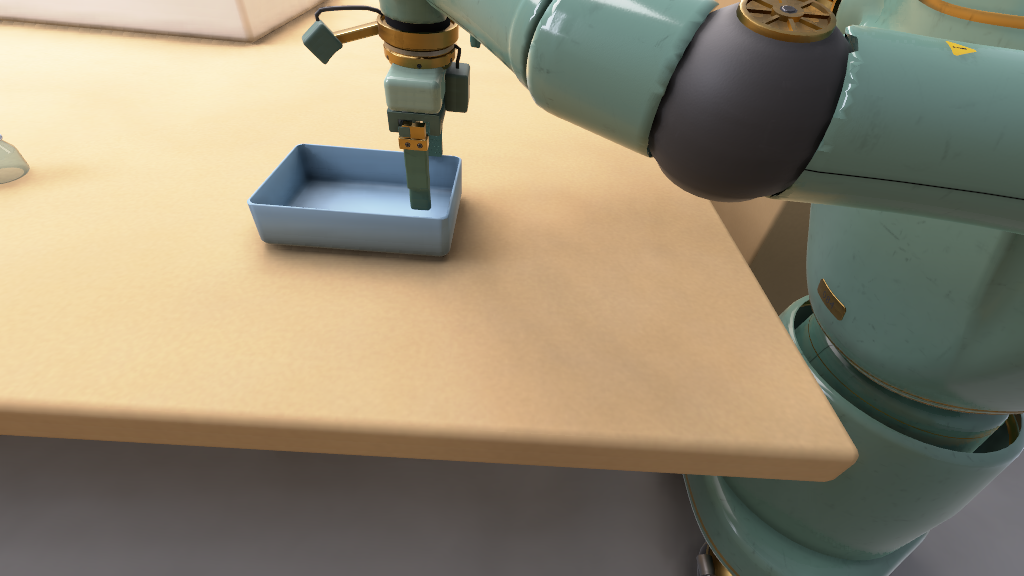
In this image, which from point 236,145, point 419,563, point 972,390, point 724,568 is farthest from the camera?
point 419,563

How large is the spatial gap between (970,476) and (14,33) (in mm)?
1806

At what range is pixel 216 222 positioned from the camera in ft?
1.622

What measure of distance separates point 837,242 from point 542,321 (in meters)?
0.400

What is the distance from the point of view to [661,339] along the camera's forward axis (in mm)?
415

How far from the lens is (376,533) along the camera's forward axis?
2.976ft

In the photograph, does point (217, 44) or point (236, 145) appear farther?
point (217, 44)

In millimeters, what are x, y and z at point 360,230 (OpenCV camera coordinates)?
(-154, -59, 448)

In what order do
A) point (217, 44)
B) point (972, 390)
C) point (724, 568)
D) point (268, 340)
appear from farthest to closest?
point (217, 44) → point (724, 568) → point (972, 390) → point (268, 340)

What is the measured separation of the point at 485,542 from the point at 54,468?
0.945m

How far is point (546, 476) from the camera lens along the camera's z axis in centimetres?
102.3

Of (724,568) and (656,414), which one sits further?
(724,568)

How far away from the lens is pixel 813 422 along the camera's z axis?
14.19 inches

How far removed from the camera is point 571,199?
0.592 meters

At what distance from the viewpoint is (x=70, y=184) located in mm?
527

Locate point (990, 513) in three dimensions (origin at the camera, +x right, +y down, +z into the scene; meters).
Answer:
(1.131, 0.533, 1.040)

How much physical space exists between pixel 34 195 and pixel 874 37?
2.523 ft

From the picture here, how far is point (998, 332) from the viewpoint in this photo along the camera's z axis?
1.248ft

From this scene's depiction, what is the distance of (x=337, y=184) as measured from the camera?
55.8cm

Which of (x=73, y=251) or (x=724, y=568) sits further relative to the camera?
(x=724, y=568)

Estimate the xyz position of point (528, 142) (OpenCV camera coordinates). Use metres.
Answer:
(0.027, -0.236, 0.713)

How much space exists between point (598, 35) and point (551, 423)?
0.261 metres

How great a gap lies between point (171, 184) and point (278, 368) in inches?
13.90
